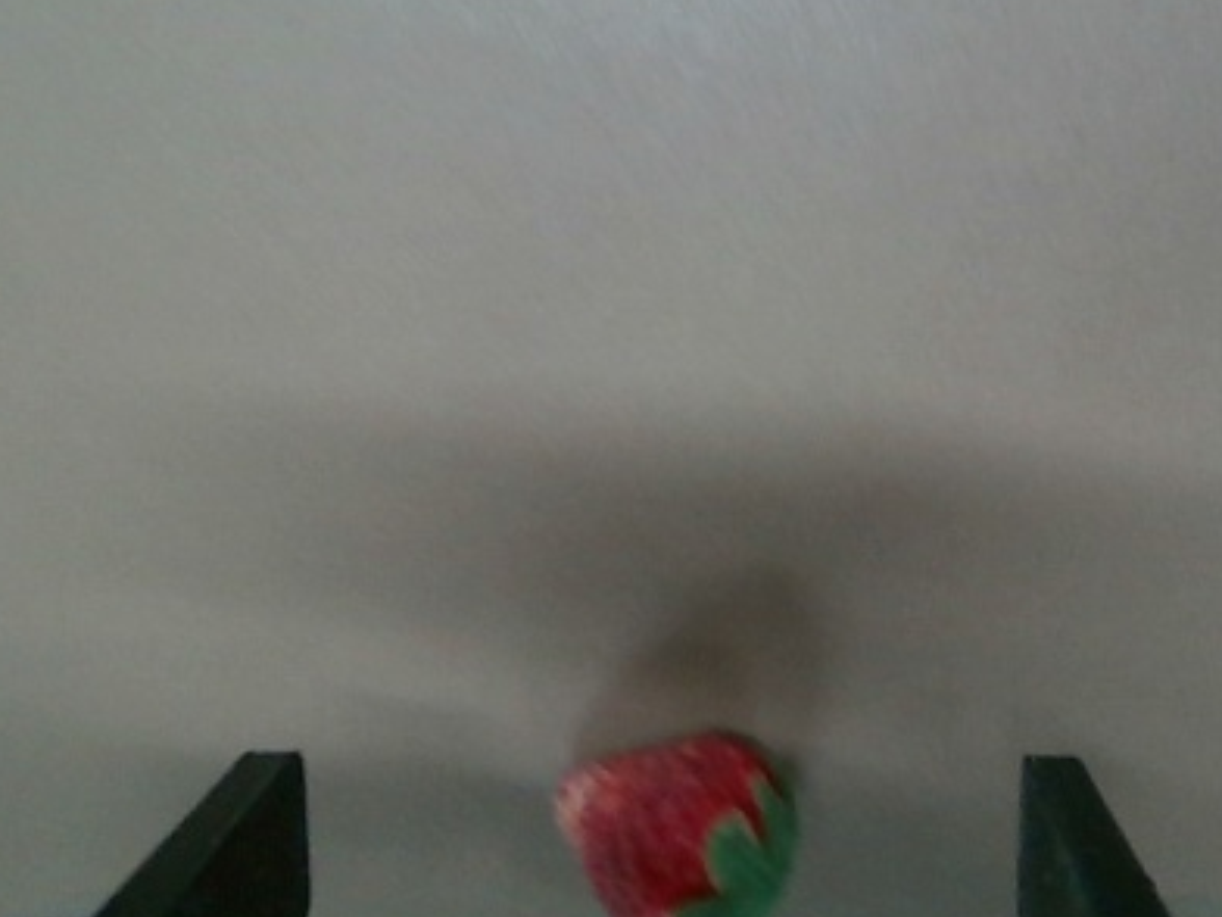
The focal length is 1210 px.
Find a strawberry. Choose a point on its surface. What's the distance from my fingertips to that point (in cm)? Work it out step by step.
Where the fingertips would meet: pixel (666, 782), depth ≈ 16.4 cm
Strawberry: pixel (681, 828), depth ≈ 17.0 cm
Ahead = object depth − fingertip depth = 17.0 − 16.4 = 0.6 cm
Right of the fingertips ≈ 0.2 cm
Down from the fingertips ≈ 0.9 cm
Straight-line distance = √(ahead² + right² + down²) = √(0.6² + 0.2² + 0.9²) = 1.1 cm
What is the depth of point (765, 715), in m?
0.189
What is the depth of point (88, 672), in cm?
18.9
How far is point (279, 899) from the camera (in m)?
0.142
